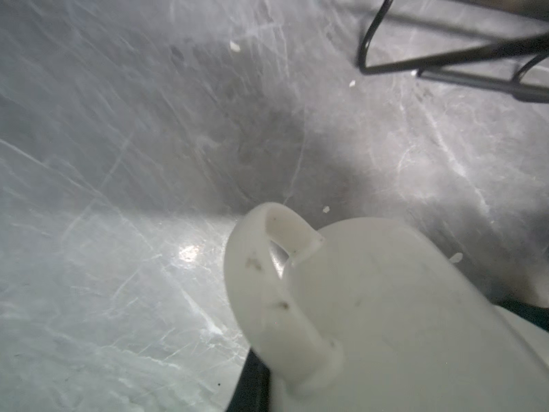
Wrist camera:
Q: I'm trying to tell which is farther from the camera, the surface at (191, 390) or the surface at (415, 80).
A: the surface at (191, 390)
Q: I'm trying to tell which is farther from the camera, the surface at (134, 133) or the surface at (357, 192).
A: the surface at (357, 192)
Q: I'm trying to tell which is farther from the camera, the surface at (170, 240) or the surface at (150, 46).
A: the surface at (170, 240)
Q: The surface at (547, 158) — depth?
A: approx. 6.4 inches
